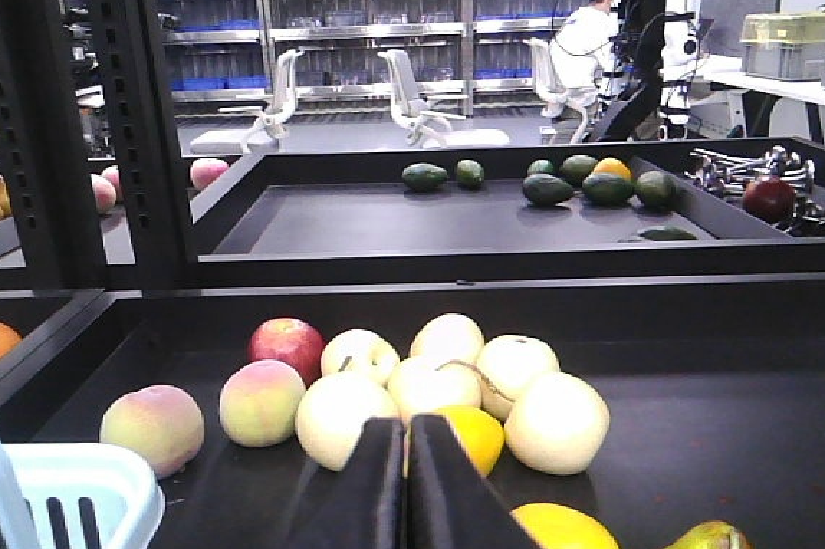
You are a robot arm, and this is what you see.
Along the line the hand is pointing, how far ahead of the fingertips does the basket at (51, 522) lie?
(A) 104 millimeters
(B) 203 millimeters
(B)
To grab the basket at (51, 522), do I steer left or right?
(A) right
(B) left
(B)
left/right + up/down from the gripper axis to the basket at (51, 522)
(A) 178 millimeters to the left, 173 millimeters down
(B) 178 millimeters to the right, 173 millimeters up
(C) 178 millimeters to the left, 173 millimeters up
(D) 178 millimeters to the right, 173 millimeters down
(A)
